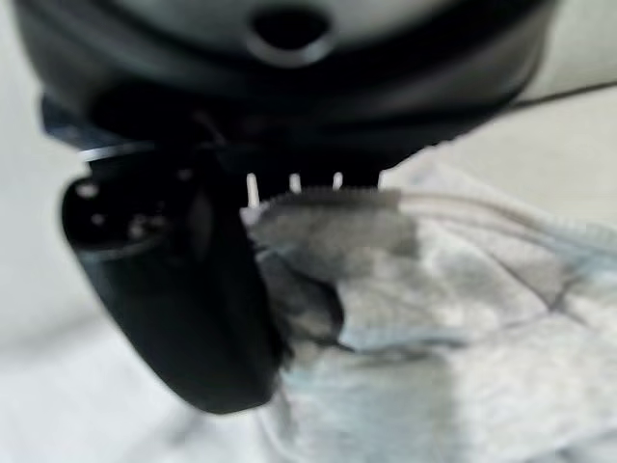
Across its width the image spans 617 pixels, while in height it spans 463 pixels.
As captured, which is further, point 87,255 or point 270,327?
point 270,327

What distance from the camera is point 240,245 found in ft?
0.279

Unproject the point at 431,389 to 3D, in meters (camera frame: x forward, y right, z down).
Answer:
(0.140, 0.059, 0.071)

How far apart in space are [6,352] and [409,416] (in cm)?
34.3

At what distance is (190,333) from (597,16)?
1.880ft

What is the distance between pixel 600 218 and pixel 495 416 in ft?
0.754

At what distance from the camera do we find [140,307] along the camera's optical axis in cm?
7.5

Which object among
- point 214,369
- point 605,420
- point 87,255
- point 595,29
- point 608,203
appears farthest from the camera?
point 595,29

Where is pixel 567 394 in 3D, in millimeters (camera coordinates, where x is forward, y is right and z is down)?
(143, 129, 76)

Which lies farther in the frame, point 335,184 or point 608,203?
point 608,203

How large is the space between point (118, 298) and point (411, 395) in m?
0.132

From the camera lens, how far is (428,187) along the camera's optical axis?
27.7 centimetres

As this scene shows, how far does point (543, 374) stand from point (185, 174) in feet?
0.615

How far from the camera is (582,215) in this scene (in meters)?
0.265

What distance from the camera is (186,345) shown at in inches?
3.44

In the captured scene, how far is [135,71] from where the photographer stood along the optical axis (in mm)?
49

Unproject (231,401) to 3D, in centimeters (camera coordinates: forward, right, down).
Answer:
(10.7, -2.8, 5.9)

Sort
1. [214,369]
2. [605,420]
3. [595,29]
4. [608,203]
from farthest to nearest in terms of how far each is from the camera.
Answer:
[595,29] → [608,203] → [605,420] → [214,369]

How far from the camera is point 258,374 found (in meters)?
0.107

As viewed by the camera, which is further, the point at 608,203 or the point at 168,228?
the point at 608,203

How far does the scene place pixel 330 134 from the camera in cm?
6.2

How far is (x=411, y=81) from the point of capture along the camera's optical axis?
52 millimetres

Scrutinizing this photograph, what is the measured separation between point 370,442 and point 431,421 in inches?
1.24
